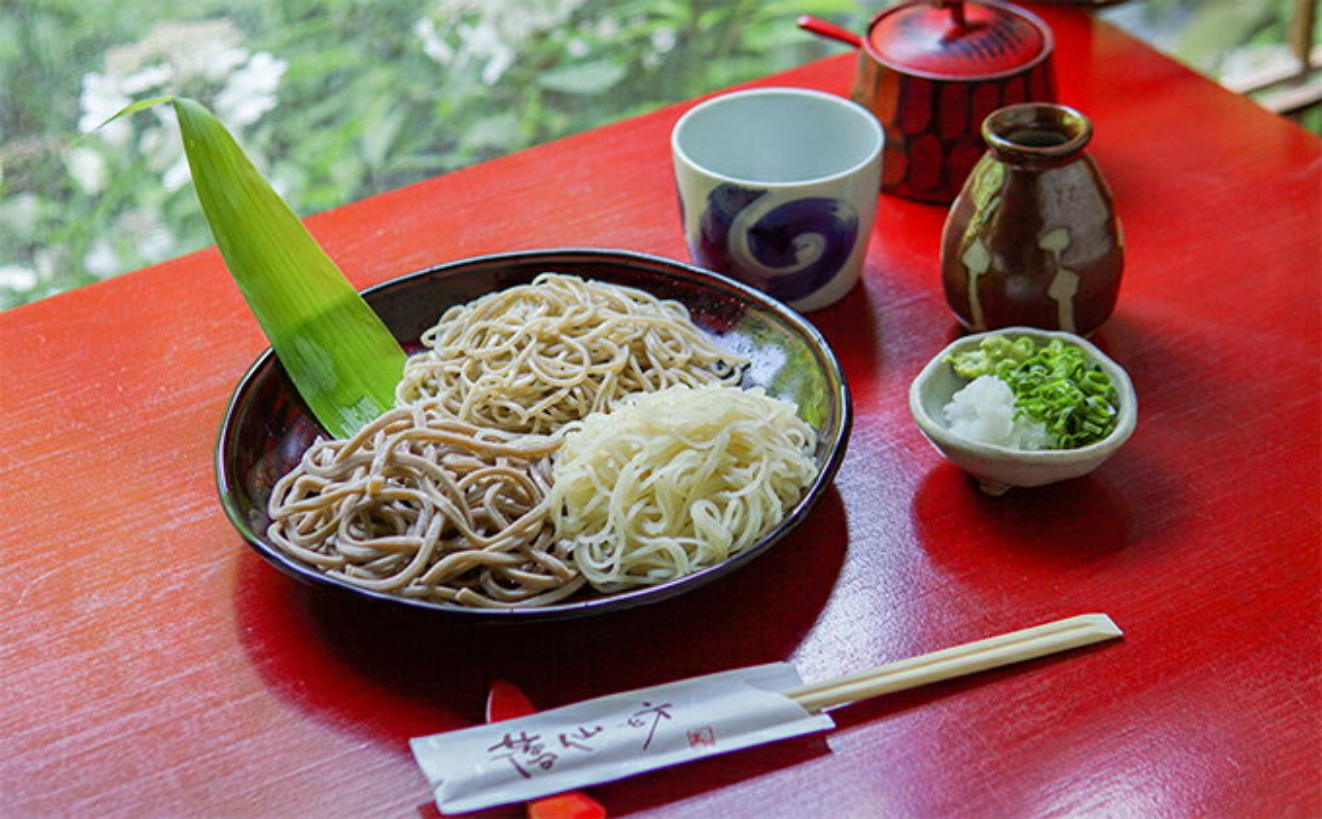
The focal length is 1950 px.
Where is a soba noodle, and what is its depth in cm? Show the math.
Location: (556, 355)
Edges: (405, 370), (743, 358)
Size in the image = √((743 − 405)² + (370 − 358)²) = 338 px
True size ≈ 12.7 cm
Depth = focal length × true size / size in the image = 1950 × 12.7 / 338 = 73.3 cm
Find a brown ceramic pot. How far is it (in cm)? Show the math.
Location: (1033, 228)
Edges: (1027, 325), (1041, 104)
Size in the image = √((1041 − 1027)² + (325 − 104)²) = 221 px
True size ≈ 8.4 cm
Depth = focal length × true size / size in the image = 1950 × 8.4 / 221 = 74.1 cm
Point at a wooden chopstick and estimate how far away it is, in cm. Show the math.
Location: (957, 662)
Edges: (790, 697), (1113, 623)
Size in the image = √((1113 − 790)² + (697 − 623)²) = 331 px
True size ≈ 10.6 cm
Depth = focal length × true size / size in the image = 1950 × 10.6 / 331 = 62.4 cm
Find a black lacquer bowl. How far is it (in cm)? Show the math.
Location: (432, 290)
Edges: (216, 448), (834, 360)
Size in the image = √((834 − 216)² + (448 − 360)²) = 624 px
True size ≈ 23.2 cm
Depth = focal length × true size / size in the image = 1950 × 23.2 / 624 = 72.5 cm
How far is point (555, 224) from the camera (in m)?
0.856
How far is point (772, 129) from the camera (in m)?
0.835
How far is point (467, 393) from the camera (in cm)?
71.2
